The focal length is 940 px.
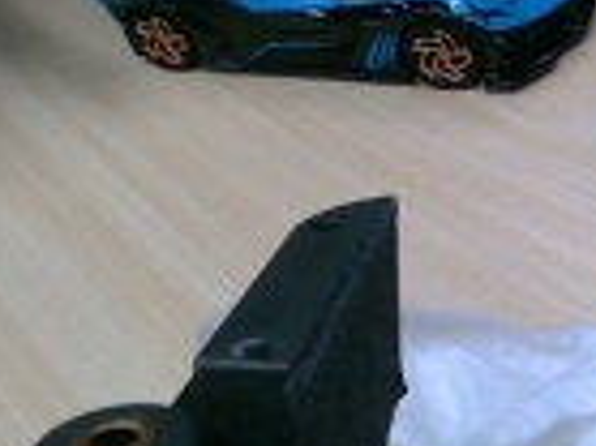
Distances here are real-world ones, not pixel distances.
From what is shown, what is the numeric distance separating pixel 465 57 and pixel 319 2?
46mm

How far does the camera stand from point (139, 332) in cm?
22.6

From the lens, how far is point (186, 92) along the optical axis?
29.2cm

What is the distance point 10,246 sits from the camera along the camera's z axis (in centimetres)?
26.2

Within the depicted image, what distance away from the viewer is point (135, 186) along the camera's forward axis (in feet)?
0.87

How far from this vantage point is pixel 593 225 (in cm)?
20.5

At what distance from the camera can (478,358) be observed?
18.7 cm

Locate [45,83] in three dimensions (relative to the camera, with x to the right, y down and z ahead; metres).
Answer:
(-0.075, -0.044, 0.316)

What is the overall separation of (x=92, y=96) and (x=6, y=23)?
0.07m

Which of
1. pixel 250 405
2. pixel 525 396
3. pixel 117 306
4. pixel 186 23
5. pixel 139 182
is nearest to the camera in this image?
pixel 250 405

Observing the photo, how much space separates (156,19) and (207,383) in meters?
0.23

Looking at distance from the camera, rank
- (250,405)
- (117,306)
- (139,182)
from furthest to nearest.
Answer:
1. (139,182)
2. (117,306)
3. (250,405)

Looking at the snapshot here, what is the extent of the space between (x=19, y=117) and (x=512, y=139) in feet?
0.50

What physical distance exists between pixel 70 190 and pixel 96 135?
23 mm

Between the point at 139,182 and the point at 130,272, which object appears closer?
the point at 130,272

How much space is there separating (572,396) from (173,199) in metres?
0.12

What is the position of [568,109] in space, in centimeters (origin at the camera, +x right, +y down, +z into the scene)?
(7.0, -3.0, 23.5)

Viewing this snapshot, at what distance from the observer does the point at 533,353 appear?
18.3cm

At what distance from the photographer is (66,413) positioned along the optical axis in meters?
0.21

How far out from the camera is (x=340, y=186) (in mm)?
241

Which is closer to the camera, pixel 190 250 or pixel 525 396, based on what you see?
pixel 525 396

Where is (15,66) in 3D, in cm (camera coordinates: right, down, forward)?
(-8.7, -5.1, 33.0)

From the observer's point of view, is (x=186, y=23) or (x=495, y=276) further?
(x=186, y=23)
